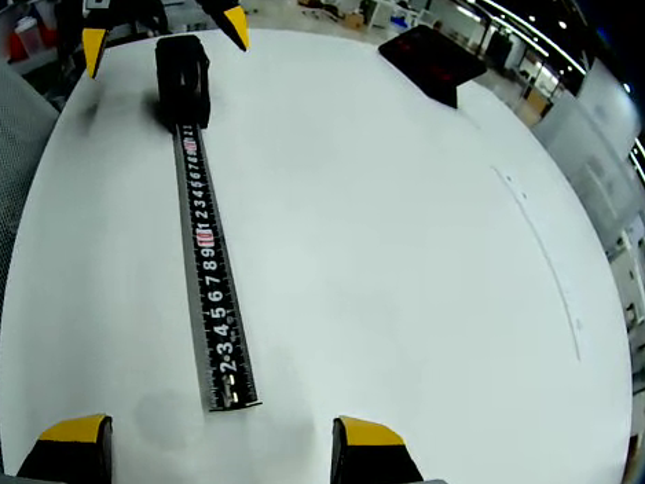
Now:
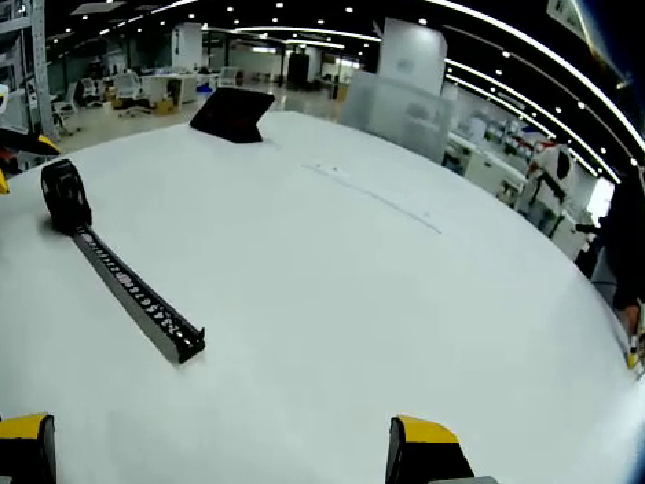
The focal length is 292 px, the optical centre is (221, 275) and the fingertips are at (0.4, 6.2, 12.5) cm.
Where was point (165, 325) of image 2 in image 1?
[221, 352]
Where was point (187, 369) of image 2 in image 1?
[220, 421]
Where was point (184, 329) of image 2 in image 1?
[241, 375]
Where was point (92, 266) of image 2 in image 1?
[178, 189]
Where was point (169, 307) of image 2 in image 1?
[240, 326]
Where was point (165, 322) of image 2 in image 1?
[223, 347]
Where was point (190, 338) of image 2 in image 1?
[240, 390]
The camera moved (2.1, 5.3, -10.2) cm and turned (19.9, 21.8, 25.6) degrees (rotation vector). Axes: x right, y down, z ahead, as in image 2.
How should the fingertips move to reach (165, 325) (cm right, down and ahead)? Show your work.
Same point in image 1: (221, 352)
Lens distortion: small
With the camera's turn undone = (221, 352) rotated by (-19.9, -21.8, -25.6) degrees = (166, 501)
Disparity in y = 501 - 325 = 176 px
Pixels from centre = 501 - 275 = 226 px
Depth = (focal length * move down - pixels from centre * move ahead) / disparity = (292 * 5.3 - 226 * (-10.2)) / 176 = (1547.6 - (-2305.2)) / 176 = 3852.8 / 176 = 21.9 cm
Right of the camera = (x - centre x) * depth / focal length = (165 - 221) * 21.9 / 292 = -4.2 cm
Down from the camera = (y - centre y) * depth / focal length = (325 - 275) * 21.9 / 292 = 3.8 cm
Offset = (right, down, depth) - fingertips = (-4.2, 3.8, 21.9) - (0.4, 6.2, 12.5) = (-4.6, -2.4, 9.4) cm
Between the fingers? no
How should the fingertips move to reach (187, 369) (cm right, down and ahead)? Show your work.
Same point in image 1: (220, 421)
Lens distortion: significant, but it mostly cancels in the depth
With the camera's turn undone = (220, 421) rotated by (-19.9, -21.8, -25.6) degrees = (205, 596)
Disparity in y = 596 - 369 = 227 px
Pixels from centre = 596 - 275 = 321 px
Depth = (focal length * move down - pixels from centre * move ahead) / disparity = (292 * 5.3 - 321 * (-10.2)) / 227 = (1547.6 - (-3274.2)) / 227 = 4821.8 / 227 = 21.2 cm
Right of the camera ~ -2.6 cm
Down from the camera ~ 7.1 cm
Offset = (right, down, depth) - fingertips = (-2.6, 7.1, 21.2) - (0.4, 6.2, 12.5) = (-3.0, 0.9, 8.7) cm
Between the fingers? no
